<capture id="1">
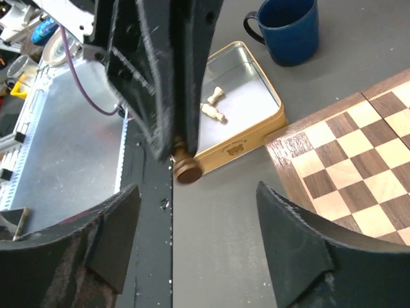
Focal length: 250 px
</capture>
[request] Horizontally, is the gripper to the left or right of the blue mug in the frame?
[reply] left
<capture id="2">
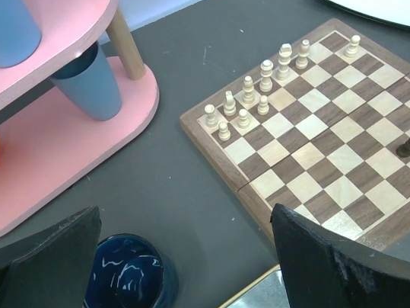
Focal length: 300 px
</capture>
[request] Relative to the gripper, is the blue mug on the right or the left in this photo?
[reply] left
